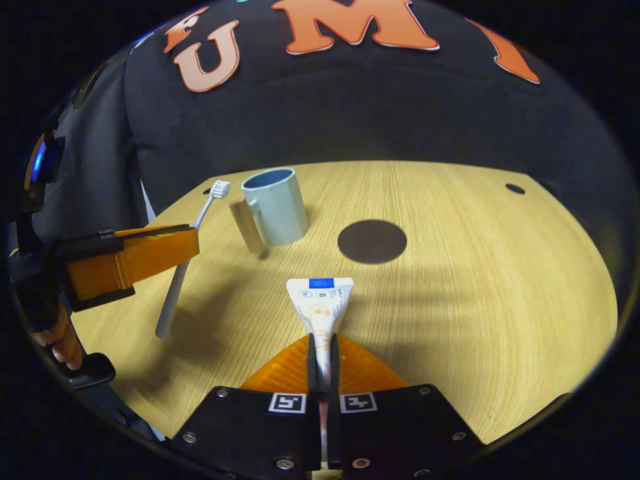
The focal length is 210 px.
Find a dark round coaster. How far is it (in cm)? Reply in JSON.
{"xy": [371, 242], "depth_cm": 27.9}
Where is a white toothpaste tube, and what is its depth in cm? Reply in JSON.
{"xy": [321, 303], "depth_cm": 14.9}
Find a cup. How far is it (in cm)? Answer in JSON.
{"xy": [275, 206], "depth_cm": 26.2}
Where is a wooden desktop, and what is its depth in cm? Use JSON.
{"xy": [491, 279], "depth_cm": 19.2}
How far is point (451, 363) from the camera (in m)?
0.137
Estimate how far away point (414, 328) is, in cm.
17.6
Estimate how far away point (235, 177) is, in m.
0.624
